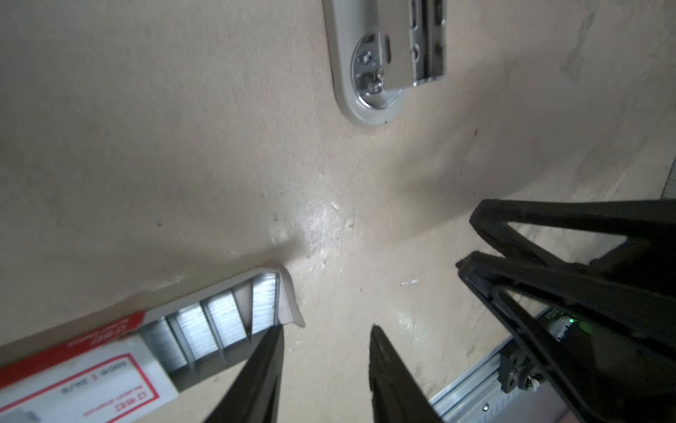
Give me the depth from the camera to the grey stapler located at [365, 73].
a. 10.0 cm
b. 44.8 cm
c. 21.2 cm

a

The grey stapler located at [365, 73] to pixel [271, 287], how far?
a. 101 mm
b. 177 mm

a

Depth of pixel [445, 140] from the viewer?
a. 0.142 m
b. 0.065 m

a

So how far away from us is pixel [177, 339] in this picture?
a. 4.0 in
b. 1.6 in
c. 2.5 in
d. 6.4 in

a

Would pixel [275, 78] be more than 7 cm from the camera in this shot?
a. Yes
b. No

a

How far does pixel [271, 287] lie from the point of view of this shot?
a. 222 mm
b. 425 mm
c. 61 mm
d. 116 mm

d

